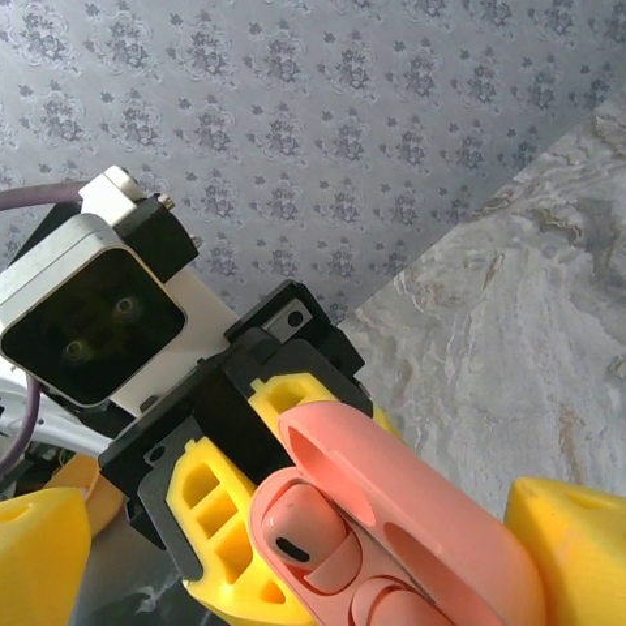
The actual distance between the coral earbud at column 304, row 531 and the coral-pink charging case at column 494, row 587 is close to 34 millimeters.
